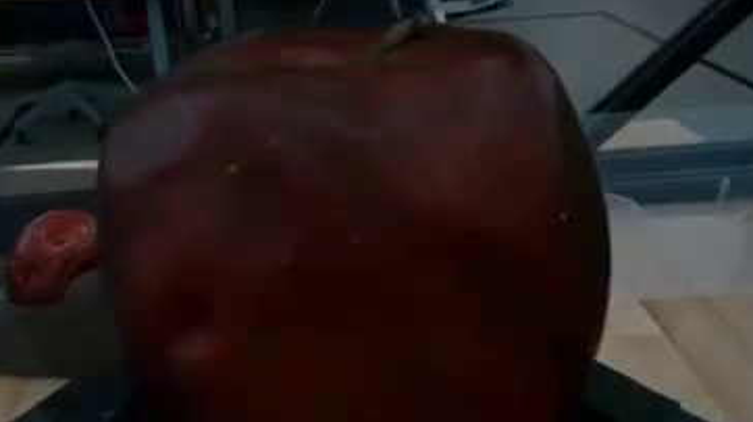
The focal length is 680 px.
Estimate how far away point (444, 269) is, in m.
0.07
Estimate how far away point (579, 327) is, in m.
0.07
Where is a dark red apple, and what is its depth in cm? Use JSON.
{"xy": [356, 231], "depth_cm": 6.6}
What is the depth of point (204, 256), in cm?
6.9
